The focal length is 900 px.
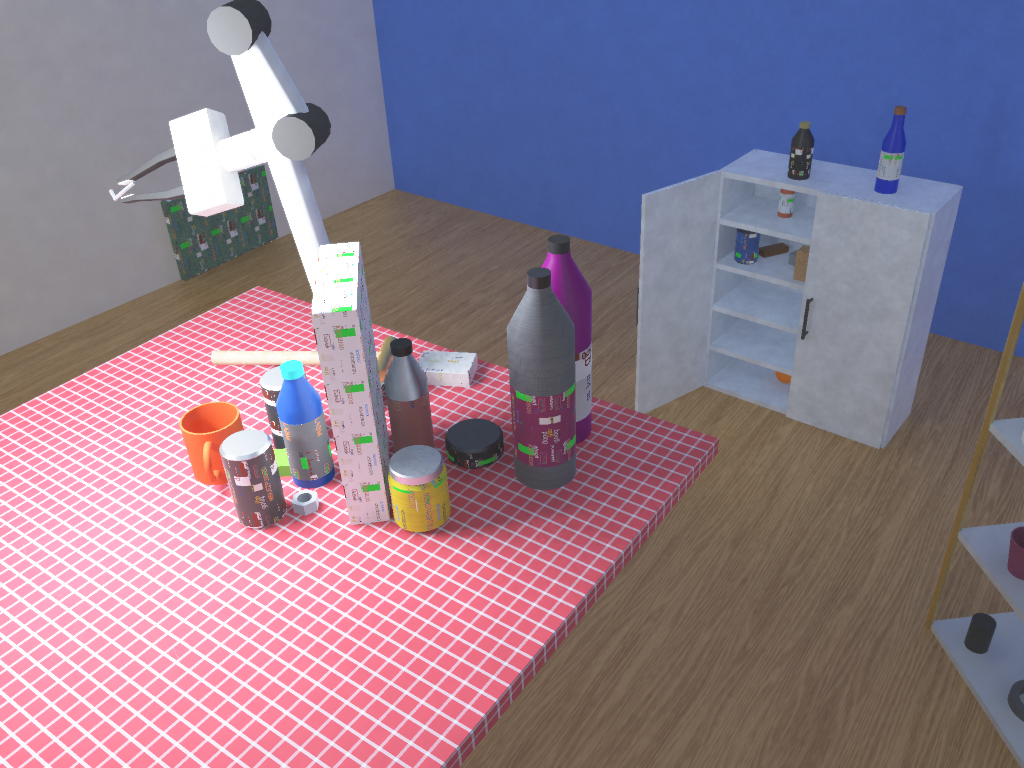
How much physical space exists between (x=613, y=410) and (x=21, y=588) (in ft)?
2.787

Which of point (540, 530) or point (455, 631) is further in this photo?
point (540, 530)

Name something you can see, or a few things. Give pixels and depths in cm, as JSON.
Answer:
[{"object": "jar", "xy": [419, 488], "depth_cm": 113.7}, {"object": "bottle", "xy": [408, 398], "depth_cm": 124.0}]

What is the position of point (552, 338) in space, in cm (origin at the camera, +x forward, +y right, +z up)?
(111.9, 5.1, 5.7)

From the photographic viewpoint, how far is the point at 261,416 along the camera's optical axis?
1.430 meters

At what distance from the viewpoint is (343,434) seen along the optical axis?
111.9 centimetres

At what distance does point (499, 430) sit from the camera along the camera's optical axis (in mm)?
1307

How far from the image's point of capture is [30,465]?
1347 mm

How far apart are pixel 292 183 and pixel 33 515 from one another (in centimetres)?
58.6

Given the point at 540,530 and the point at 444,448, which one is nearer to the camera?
the point at 540,530

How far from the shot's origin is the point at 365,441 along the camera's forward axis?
3.705 ft

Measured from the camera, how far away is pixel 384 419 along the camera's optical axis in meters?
1.317

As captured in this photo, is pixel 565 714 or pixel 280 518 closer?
pixel 280 518

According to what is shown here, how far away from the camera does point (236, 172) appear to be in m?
1.247

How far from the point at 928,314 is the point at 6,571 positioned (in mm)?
2470

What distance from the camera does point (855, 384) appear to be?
2.719m

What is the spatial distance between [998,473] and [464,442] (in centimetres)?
203.8

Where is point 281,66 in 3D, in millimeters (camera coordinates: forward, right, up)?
(1150, -296, 408)
